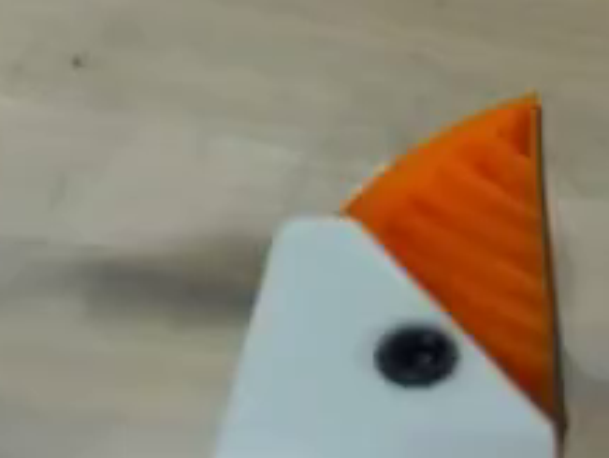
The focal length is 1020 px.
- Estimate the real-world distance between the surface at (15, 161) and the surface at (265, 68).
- 9.1 cm
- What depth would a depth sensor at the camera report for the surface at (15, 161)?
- 39.0 cm
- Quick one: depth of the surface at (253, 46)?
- 38.7 cm
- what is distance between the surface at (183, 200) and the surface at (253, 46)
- 6.1 cm
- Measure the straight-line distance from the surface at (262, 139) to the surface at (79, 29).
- 7.5 cm
